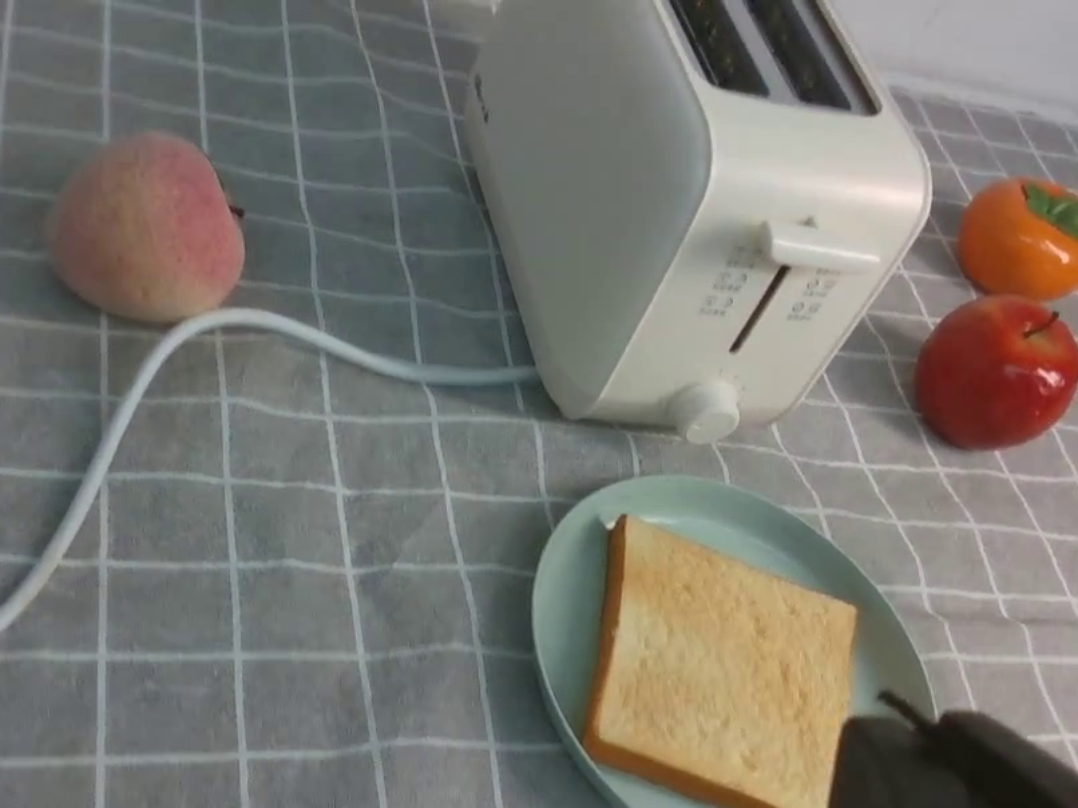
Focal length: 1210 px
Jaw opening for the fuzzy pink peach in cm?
7.3
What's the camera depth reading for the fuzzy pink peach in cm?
47.1
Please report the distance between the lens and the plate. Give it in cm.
53.4
